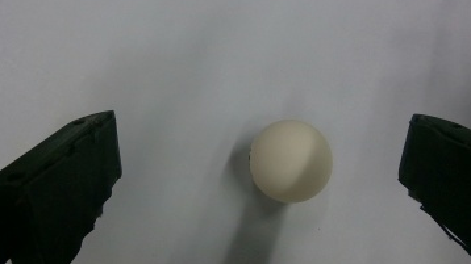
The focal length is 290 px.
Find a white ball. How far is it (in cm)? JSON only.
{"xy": [292, 159], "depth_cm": 12.3}
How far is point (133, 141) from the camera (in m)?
0.16
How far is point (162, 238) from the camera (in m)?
0.14
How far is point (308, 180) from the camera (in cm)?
12.5
